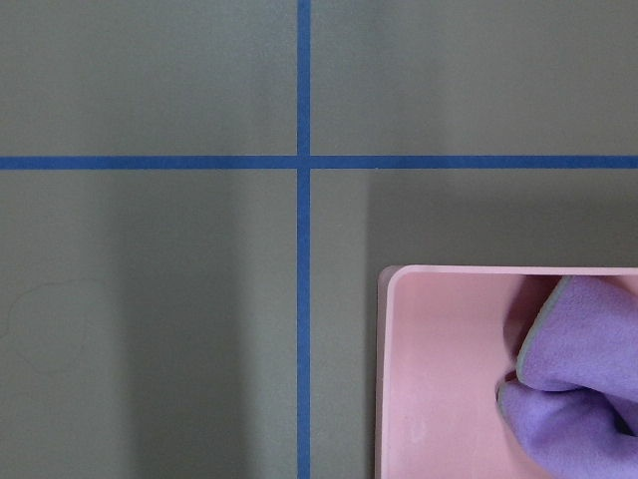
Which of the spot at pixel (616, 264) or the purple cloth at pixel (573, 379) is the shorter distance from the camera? The purple cloth at pixel (573, 379).
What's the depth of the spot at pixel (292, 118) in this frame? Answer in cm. 35.3 centimeters.
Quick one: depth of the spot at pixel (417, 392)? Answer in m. 0.360 meters.
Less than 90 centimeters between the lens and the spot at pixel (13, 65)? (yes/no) Yes.
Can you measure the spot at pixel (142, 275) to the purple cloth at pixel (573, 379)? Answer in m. 0.316 meters.
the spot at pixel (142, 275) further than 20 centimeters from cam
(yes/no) Yes.
